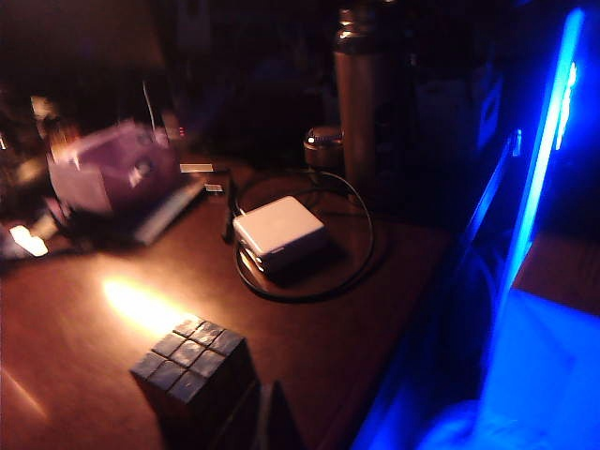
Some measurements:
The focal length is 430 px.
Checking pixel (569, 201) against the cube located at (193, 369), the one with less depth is the cube located at (193, 369).
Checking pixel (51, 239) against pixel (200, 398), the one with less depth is pixel (200, 398).
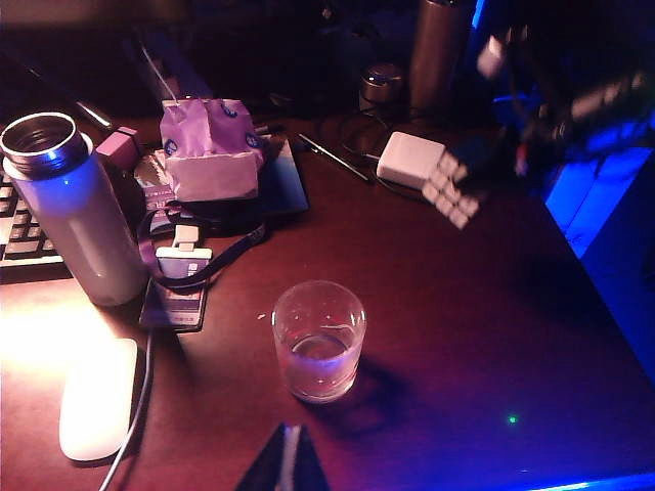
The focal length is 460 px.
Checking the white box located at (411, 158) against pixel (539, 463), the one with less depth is pixel (539, 463).
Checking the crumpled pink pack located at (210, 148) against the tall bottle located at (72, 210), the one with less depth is the tall bottle.
